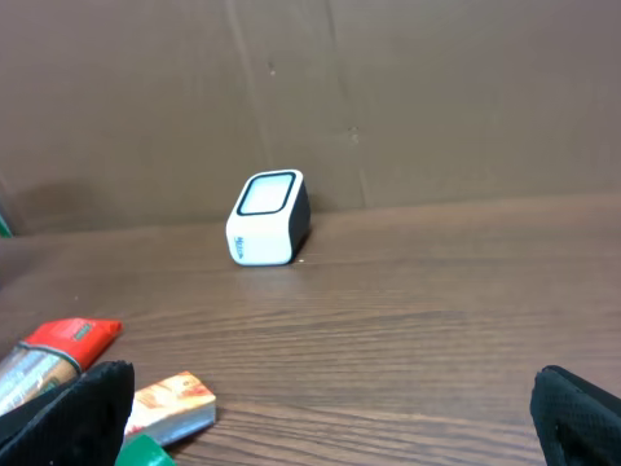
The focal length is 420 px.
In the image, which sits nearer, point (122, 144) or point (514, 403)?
point (514, 403)

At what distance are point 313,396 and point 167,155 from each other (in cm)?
52.8

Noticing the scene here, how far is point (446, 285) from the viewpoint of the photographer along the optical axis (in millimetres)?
426

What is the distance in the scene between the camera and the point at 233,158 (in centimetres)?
68.5

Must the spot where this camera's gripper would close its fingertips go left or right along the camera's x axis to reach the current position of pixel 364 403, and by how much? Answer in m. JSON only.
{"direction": "right", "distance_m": 0.036}

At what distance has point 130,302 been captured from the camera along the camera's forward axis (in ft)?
1.795

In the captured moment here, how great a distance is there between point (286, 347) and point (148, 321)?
192 millimetres

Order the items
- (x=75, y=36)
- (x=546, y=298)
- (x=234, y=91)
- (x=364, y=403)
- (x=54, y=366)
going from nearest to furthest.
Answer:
(x=364, y=403)
(x=546, y=298)
(x=54, y=366)
(x=234, y=91)
(x=75, y=36)

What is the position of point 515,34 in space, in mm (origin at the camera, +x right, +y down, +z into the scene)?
(245, -237, 483)

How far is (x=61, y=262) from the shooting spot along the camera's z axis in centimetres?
73.2

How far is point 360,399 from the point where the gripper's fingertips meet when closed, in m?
0.247

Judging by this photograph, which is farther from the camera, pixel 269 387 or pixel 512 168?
pixel 512 168

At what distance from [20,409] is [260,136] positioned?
607 mm

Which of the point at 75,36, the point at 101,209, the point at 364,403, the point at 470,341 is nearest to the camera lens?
the point at 364,403

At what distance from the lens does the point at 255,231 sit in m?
0.534

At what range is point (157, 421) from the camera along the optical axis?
30.9 cm

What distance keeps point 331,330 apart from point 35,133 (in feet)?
2.323

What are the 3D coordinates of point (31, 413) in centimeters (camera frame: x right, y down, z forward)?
(-4.5, 2.9, 7.0)

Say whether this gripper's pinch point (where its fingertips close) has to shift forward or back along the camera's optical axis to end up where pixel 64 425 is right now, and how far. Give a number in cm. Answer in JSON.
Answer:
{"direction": "back", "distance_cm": 1.9}

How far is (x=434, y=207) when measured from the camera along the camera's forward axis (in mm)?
599

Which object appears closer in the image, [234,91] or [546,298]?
[546,298]

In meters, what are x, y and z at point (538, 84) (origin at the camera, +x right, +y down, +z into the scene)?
(0.282, -0.183, 0.499)

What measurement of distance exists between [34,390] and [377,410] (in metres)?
0.307

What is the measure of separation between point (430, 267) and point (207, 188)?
1.387 feet

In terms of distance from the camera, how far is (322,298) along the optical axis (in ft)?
1.499

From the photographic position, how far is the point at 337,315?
1.392ft

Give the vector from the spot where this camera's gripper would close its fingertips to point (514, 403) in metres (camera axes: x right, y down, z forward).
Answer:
(0.138, 0.085, 0.190)
